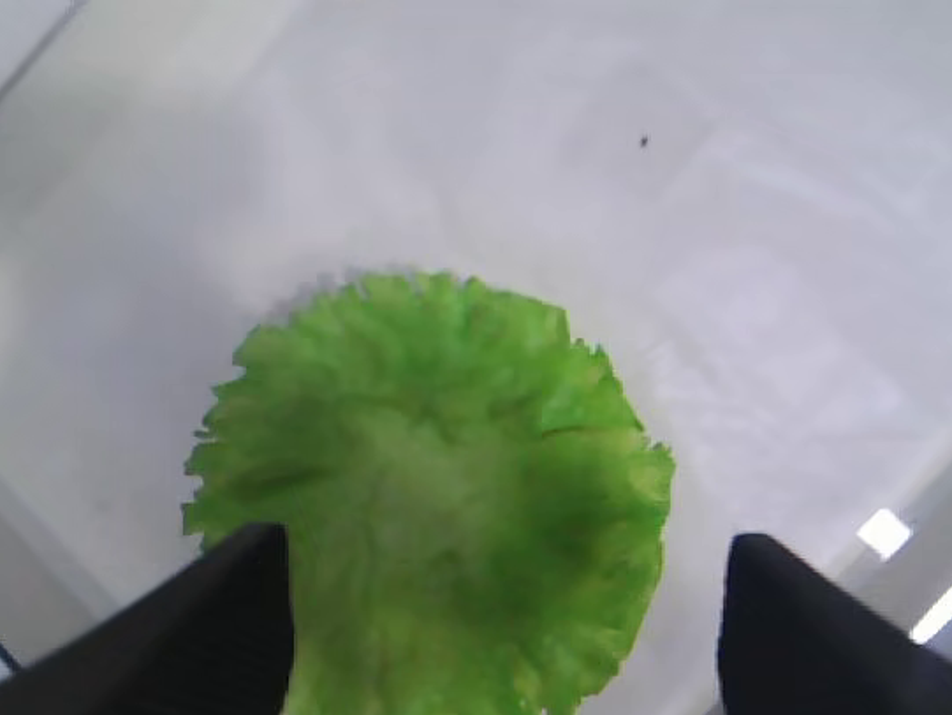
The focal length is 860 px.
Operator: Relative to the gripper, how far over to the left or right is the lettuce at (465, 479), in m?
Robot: 0.012 metres left, roughly.
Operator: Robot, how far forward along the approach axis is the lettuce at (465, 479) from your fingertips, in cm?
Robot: Looks like 7.5 centimetres.
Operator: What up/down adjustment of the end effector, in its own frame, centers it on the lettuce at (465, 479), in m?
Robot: The gripper should go 0.024 metres down.
